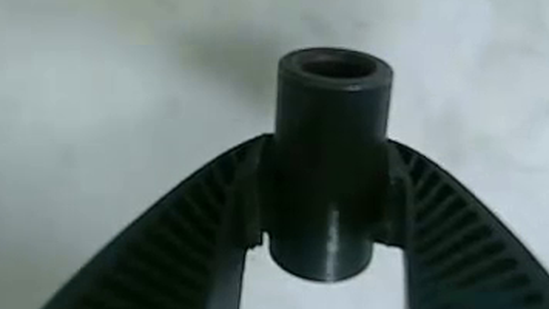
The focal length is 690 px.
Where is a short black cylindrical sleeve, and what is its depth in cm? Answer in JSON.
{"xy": [333, 104], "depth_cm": 11.2}
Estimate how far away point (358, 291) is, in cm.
15.6
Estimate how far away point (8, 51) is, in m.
0.138
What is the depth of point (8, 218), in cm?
15.0
